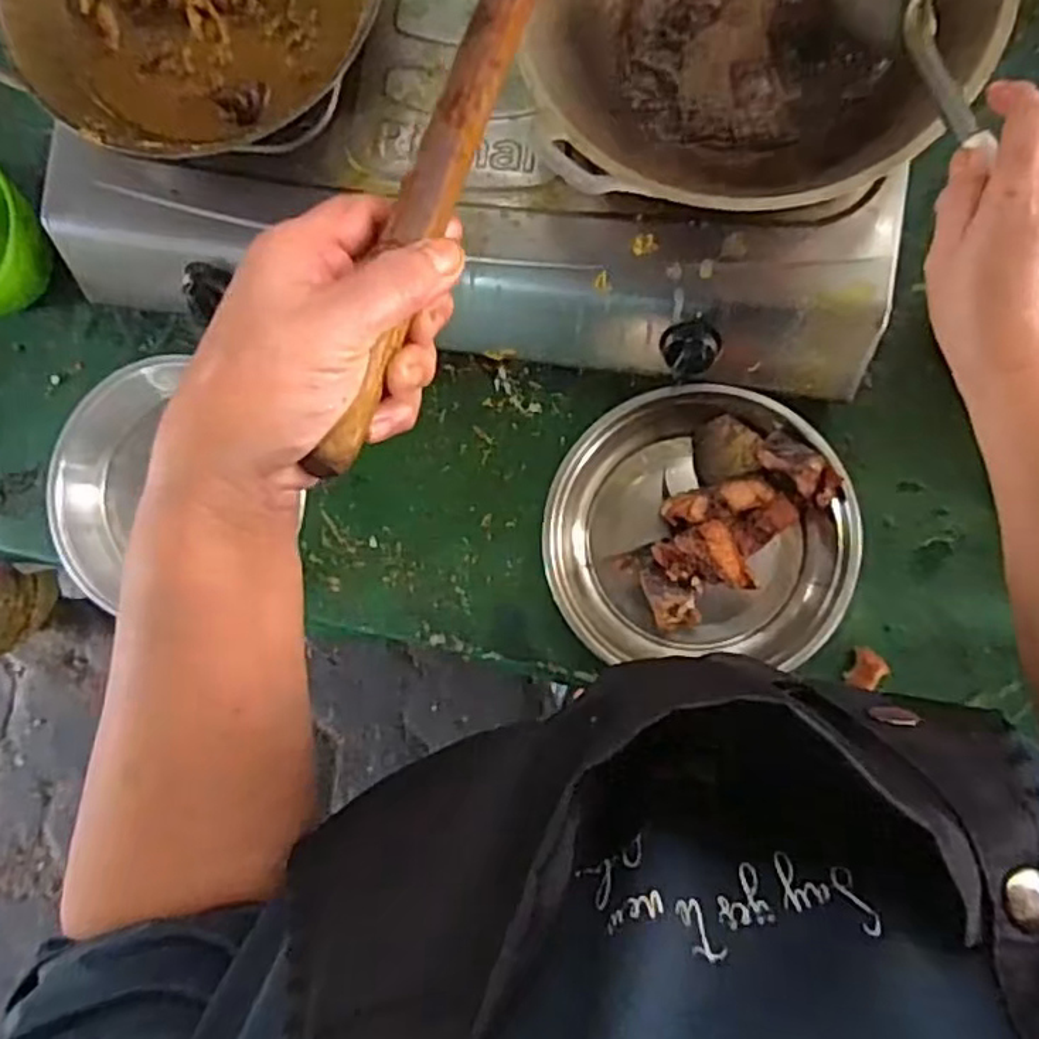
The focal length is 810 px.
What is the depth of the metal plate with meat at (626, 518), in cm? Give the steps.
Edges: (540, 534), (864, 534)
Real size ≈ 27.9 cm
Size in the image = 864 - 540 = 324 px
Distance = focal length · real size / size in the image = 810 · 27.9 / 324 = 69.8 cm
